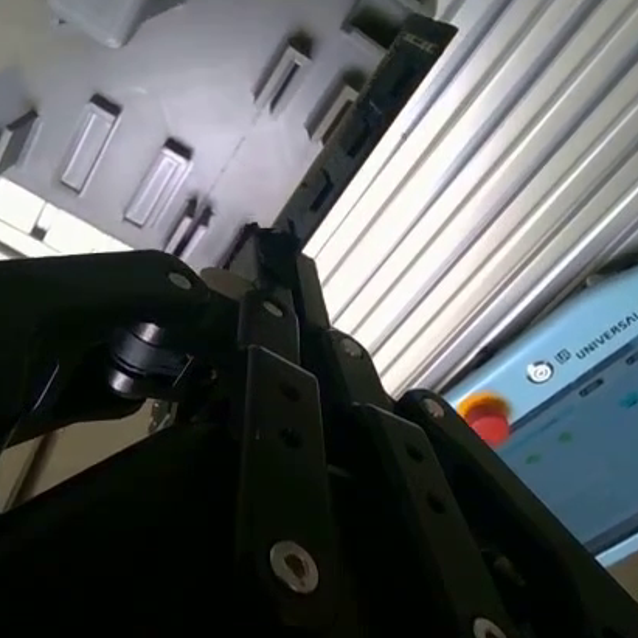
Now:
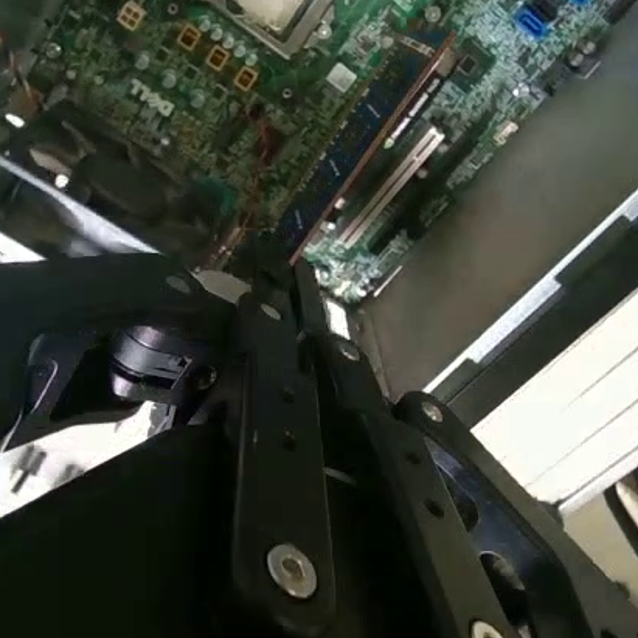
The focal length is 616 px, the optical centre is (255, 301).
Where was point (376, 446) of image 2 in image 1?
on the gripper
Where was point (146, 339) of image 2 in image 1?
moved
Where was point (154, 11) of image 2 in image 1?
out of view
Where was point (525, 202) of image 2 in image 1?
out of view
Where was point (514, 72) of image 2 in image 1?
out of view
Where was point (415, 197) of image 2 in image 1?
out of view
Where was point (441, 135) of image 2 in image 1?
out of view
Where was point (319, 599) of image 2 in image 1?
on the gripper
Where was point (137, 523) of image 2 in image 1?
on the gripper
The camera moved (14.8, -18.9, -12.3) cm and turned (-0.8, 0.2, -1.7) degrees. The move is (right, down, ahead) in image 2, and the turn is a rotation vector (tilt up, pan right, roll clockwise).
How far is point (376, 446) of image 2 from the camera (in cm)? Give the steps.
In image 1: it moves with the camera, so can't triangulate
Depth ≈ 8.9 cm
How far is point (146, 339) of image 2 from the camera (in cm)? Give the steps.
In image 1: it moved, so can't triangulate
Depth ≈ 10.3 cm
